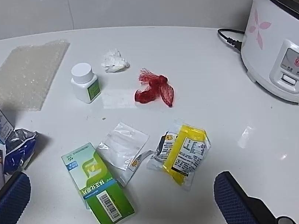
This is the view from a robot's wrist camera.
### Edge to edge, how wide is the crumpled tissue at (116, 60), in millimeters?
48 mm

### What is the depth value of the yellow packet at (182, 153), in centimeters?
32.5 cm

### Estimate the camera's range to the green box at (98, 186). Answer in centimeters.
28.2 cm

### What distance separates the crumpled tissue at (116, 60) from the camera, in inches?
18.5 in

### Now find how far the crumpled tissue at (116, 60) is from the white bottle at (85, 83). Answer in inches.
4.2 in

